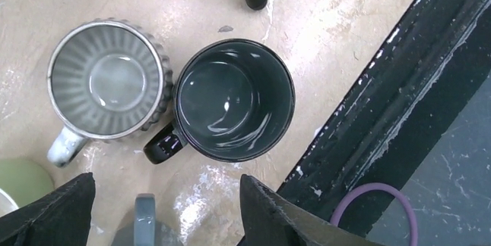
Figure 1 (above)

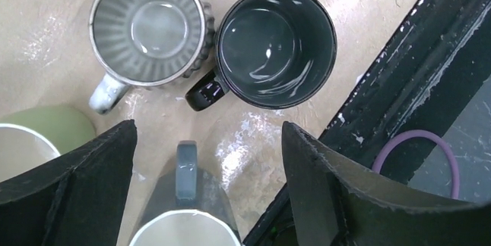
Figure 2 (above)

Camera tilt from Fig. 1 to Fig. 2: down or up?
down
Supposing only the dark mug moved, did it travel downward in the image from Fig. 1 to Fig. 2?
no
